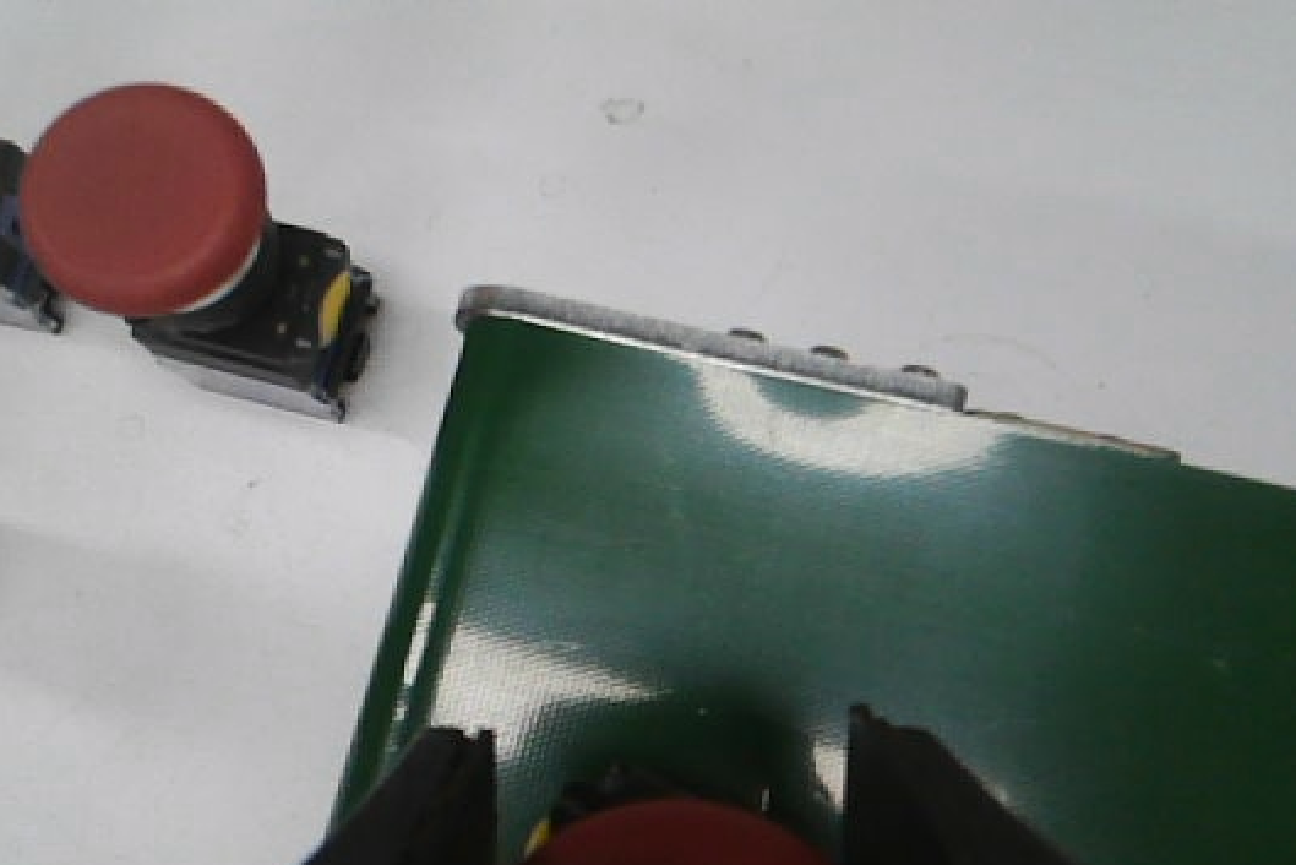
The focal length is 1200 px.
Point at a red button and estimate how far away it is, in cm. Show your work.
Position in the image: (143, 185)
Opposite edges: (36, 253), (252, 145)
Size in the image = √((252 - 36)² + (253 - 145)²) = 241 px
Physical size ≈ 3.7 cm
Distance from the camera = focal length × physical size / size in the image = 1200 × 3.7 / 241 = 18.4 cm
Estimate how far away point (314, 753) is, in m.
0.245
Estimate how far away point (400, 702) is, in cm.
18.1
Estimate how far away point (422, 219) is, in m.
0.267
